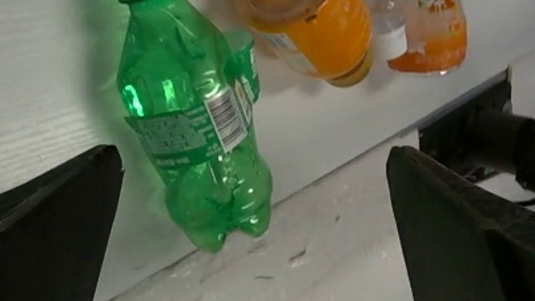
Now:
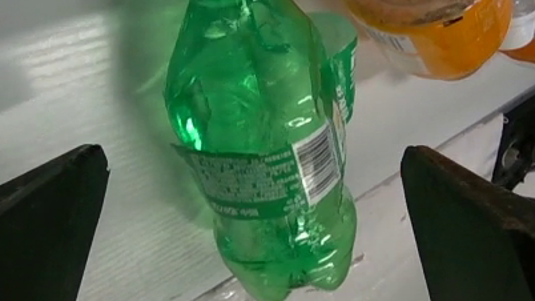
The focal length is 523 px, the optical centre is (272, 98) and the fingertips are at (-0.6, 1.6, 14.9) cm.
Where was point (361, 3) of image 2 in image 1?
[252, 16]
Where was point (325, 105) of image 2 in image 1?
[228, 80]
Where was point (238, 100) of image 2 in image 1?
[166, 75]
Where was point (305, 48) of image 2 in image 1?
[209, 39]
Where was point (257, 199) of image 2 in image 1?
[186, 148]
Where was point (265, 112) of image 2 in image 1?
[185, 82]
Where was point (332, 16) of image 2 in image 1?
[237, 31]
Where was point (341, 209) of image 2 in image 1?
[255, 166]
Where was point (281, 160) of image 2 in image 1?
[198, 113]
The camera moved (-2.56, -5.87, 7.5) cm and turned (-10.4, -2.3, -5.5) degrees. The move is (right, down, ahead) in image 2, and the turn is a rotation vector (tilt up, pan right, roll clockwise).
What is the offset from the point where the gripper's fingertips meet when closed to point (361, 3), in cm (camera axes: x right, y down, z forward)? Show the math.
Match in image 1: (252, 16)
Lens distortion: small
Corrected for the turn = (252, 16) rotated by (10.4, 2.3, 5.5) degrees = (286, -86)
Parallax in y = -86 - 3 = -89 px
Pixels from centre = -86 - 98 = -184 px
Depth = (focal length · move down - pixels from centre · move ahead) / parallax = (523 · (-5.87) - (-184) · 7.5) / (-89) = (-3070.01 - (-1380)) / (-89) = -1690.01 / (-89) = 19.0 cm
Right of the camera = (x - centre x) · depth / focal length = (361 - 272) · 19.0 / 523 = 3.2 cm
Down from the camera = (y - centre y) · depth / focal length = (3 - 98) · 19.0 / 523 = -3.5 cm
From the fingertips = (right, down, depth) - fingertips = (3.2, -3.5, 19.0) - (-0.6, 1.6, 14.9) = (3.8, -5.1, 4.1) cm
Would closing now pinch that exact spot? no
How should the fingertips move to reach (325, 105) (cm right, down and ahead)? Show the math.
Match in image 1: (228, 80)
Lens distortion: small
Corrected for the turn = (228, 80) rotated by (10.4, 2.3, 5.5) degrees = (255, -20)
Parallax in y = -20 - 105 = -125 px
Pixels from centre = -20 - 98 = -118 px
Depth = (focal length · move down - pixels from centre · move ahead) / parallax = (523 · (-5.87) - (-118) · 7.5) / (-125) = (-3070.01 - (-885)) / (-125) = -2185.01 / (-125) = 17.5 cm
Right of the camera = (x - centre x) · depth / focal length = (325 - 272) · 17.5 / 523 = 1.8 cm
Down from the camera = (y - centre y) · depth / focal length = (105 - 98) · 17.5 / 523 = 0.2 cm
From the fingertips = (right, down, depth) - fingertips = (1.8, 0.2, 17.5) - (-0.6, 1.6, 14.9) = (2.4, -1.4, 2.6) cm
Would closing now pinch that exact spot? no
